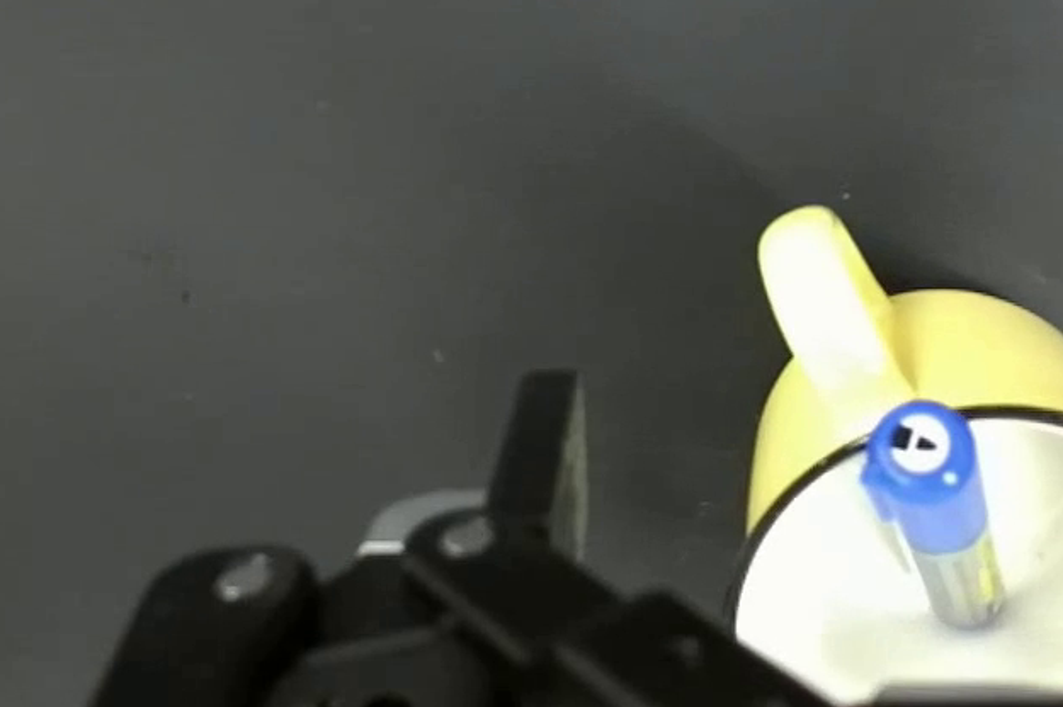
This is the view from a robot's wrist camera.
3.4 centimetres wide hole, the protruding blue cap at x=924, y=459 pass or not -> Yes.
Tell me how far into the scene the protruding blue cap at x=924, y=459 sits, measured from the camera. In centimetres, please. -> Maybe 19.5 centimetres.
